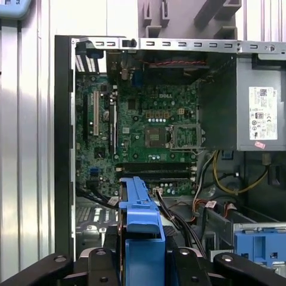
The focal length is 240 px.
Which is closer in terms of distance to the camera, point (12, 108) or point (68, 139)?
point (68, 139)

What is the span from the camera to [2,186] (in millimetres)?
458

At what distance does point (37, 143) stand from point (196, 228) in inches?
14.02

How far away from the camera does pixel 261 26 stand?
53.5cm

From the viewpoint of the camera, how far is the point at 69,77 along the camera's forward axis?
31.1cm

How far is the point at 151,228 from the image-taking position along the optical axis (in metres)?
0.128

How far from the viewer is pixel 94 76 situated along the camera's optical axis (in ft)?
1.540

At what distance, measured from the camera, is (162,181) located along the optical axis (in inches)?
18.90

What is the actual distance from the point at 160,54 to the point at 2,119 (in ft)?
1.132

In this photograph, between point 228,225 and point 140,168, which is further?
point 140,168

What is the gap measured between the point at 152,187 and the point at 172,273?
35.6 cm

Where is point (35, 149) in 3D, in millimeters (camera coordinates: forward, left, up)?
(468, 220, -13)

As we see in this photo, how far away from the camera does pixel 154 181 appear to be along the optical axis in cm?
47.5

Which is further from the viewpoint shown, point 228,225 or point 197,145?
point 197,145

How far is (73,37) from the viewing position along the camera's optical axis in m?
0.315

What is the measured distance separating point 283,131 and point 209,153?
164 mm

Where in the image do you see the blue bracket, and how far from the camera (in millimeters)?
(139, 221), 129 millimeters

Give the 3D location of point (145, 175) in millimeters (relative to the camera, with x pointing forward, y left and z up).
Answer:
(475, -4, -64)
